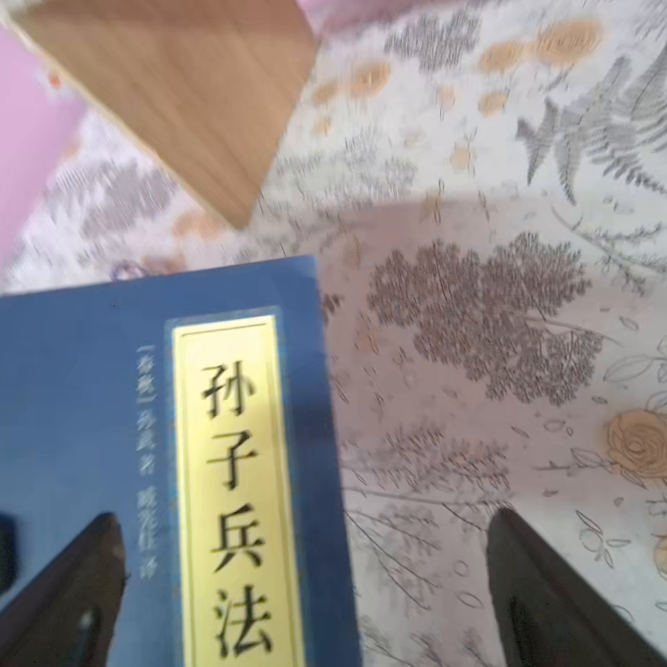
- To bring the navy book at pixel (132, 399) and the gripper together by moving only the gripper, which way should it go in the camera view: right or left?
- left
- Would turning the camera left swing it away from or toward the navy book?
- toward
